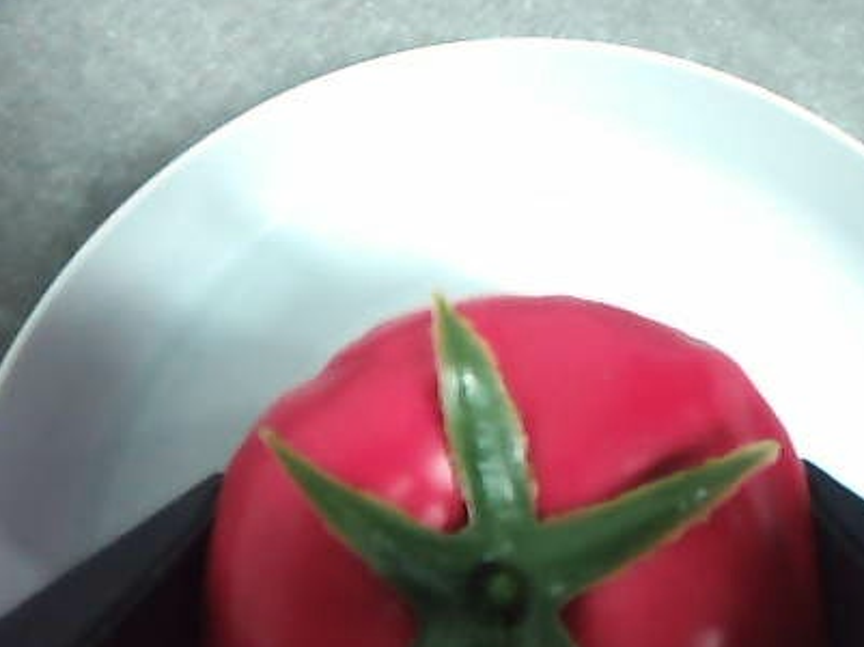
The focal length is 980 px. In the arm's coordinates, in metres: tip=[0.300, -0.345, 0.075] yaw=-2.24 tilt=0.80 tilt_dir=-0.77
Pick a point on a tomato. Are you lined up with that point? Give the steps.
Tomato: at (513, 607)
Going straight down, the gripper lands at: (524, 495)
Error right in the picture ≈ -0.003 m
Error up in the picture ≈ -0.015 m
Picture right, in the arm's axes = (cos(yaw), sin(yaw)) = (cos(-2.24), sin(-2.24)) = (-0.620, -0.784)
Picture up, in the arm's axes = (-sin(yaw), cos(yaw)) = (0.784, -0.620)
Move = error right × picture right + error up × picture up = -0.003 × (-0.620, -0.784) + (-0.015) × (0.784, -0.620) = (-0.010, 0.012) m
Target = tip + move = (0.300, -0.345) + (-0.010, 0.012) = (0.290, -0.333) m
Distance to move = √((-0.010)² + 0.012²) = 0.016 m
Lined up (within 0.02 m)? 0.016 < 0.02, so yes
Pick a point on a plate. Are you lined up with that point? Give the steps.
Plate: at (673, 175)
Going straight down, the gripper lands at: (524, 495)
Error right in the picture ≈ 0.035 m
Error up in the picture ≈ 0.071 m
Picture right, in the arm's axes = (cos(yaw), sin(yaw)) = (cos(-2.24), sin(-2.24)) = (-0.620, -0.784)
Picture up, in the arm's axes = (-sin(yaw), cos(yaw)) = (0.784, -0.620)
Move = error right × picture right + error up × picture up = 0.035 × (-0.620, -0.784) + 0.071 × (0.784, -0.620) = (0.034, -0.071) m
Target = tip + move = (0.300, -0.345) + (0.034, -0.071) = (0.334, -0.416) m
Distance to move = √(0.034² + (-0.071)²) = 0.079 m
Lined up (within 0.02 m)? 0.079 ≥ 0.02, so no
